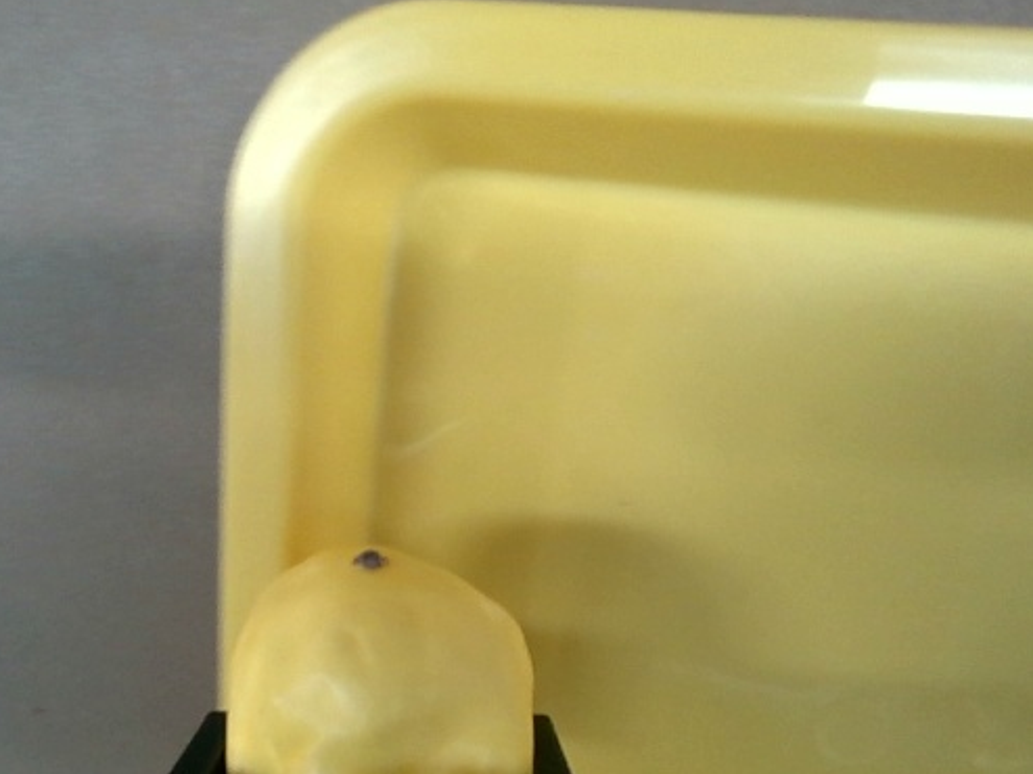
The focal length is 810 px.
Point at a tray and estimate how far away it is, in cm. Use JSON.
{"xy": [668, 323], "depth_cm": 15.5}
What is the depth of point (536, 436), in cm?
16.7
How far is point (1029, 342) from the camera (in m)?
0.145
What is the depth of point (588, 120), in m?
0.140
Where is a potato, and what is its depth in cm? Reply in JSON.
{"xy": [379, 678], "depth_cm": 12.1}
